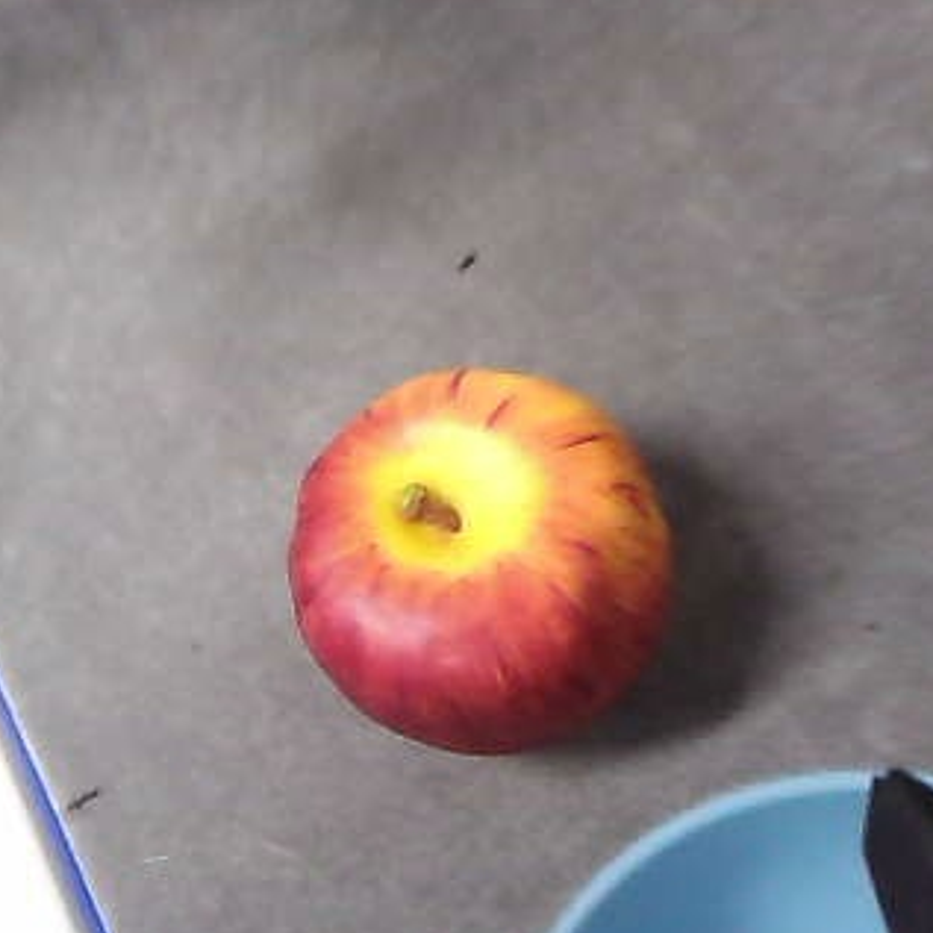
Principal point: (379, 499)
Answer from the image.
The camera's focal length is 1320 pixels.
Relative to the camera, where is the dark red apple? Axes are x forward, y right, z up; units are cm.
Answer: (23.3, 1.8, -1.0)
